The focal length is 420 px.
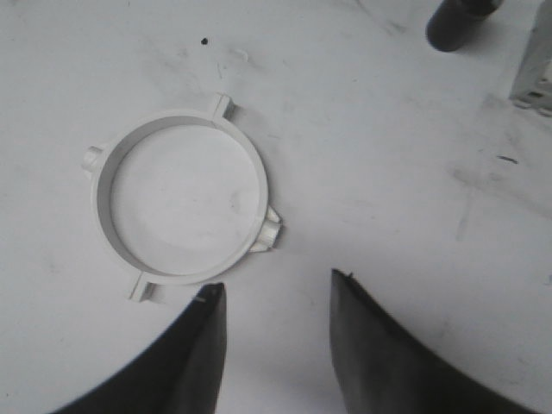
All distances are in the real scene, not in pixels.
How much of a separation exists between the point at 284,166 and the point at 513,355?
0.199 meters

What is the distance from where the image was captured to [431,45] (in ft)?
1.009

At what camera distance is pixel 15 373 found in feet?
0.962

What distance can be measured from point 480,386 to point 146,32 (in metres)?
0.318

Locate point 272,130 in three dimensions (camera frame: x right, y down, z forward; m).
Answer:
(0.000, -0.048, 0.307)

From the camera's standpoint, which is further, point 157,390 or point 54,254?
point 54,254

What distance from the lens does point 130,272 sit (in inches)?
10.98

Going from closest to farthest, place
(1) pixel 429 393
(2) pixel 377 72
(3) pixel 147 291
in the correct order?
1. (1) pixel 429 393
2. (3) pixel 147 291
3. (2) pixel 377 72

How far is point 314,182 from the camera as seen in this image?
0.991ft

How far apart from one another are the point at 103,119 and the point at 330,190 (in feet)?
0.565

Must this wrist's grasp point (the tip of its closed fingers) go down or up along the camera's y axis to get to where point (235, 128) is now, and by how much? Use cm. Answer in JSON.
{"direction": "up", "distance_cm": 7.9}

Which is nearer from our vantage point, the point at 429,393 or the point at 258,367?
the point at 429,393

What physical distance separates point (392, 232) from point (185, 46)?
0.202 metres

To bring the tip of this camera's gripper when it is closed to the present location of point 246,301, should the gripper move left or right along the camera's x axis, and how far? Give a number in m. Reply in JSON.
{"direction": "left", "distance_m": 0.022}

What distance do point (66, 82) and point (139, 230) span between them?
0.123m

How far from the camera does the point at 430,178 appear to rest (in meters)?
0.299

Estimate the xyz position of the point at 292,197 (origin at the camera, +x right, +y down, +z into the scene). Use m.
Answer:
(0.014, 0.001, 0.302)

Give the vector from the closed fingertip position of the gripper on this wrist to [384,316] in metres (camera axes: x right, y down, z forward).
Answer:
(0.021, -0.006, -0.025)

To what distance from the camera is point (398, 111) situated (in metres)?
0.305

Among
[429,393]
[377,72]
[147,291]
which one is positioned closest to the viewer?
[429,393]

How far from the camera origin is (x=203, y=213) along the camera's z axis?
30.2 centimetres

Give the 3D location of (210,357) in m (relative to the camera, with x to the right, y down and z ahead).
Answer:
(-0.013, 0.034, 0.090)

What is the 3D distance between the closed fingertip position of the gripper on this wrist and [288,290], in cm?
18.2

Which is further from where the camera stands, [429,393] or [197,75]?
[197,75]

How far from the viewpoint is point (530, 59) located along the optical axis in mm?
287

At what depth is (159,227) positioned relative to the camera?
30.2cm
